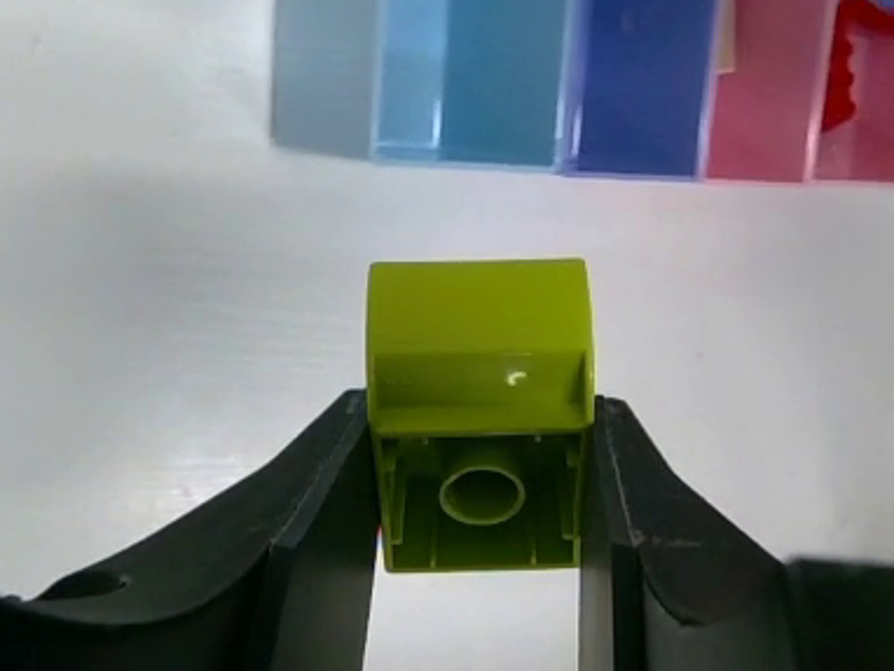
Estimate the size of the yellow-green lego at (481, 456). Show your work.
Actual size ≈ 4.9 cm
Edges: (478, 261), (484, 570)
Apparent size = sqrt((484 - 478)^2 + (570 - 261)^2) = 309 px
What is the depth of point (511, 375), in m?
0.129
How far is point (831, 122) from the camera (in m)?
0.494
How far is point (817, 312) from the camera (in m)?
0.565
